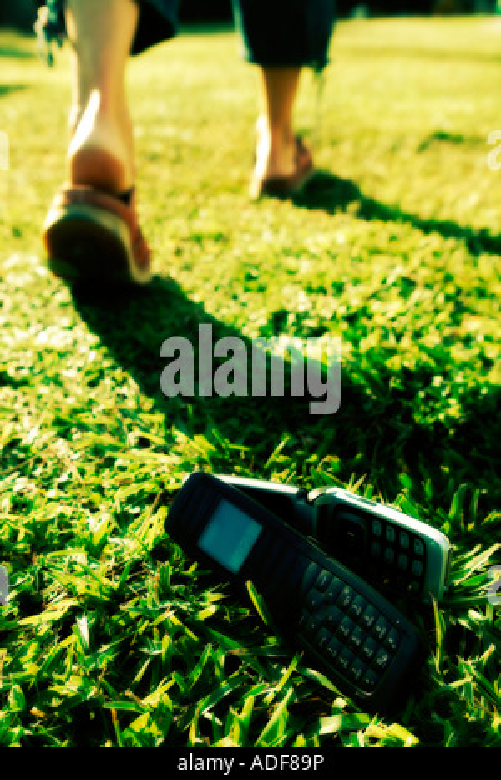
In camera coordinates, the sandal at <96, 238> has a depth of 0.70 metres.
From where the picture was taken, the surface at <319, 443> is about 0.62 metres away.
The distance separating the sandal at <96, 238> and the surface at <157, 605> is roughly 0.31 metres.
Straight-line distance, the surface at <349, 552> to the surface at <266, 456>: 0.12 metres.
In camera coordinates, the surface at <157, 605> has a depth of 0.52 metres.
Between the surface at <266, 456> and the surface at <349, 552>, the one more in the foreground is the surface at <349, 552>.
